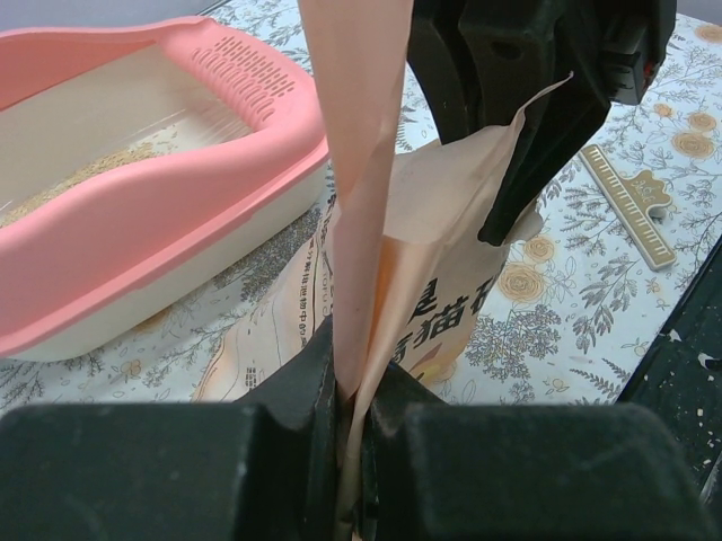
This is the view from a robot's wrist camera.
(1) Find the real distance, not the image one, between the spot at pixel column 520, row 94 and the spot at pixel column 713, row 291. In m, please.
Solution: 0.362
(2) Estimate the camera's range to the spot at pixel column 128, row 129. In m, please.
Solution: 0.499
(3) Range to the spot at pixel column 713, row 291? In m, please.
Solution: 0.369
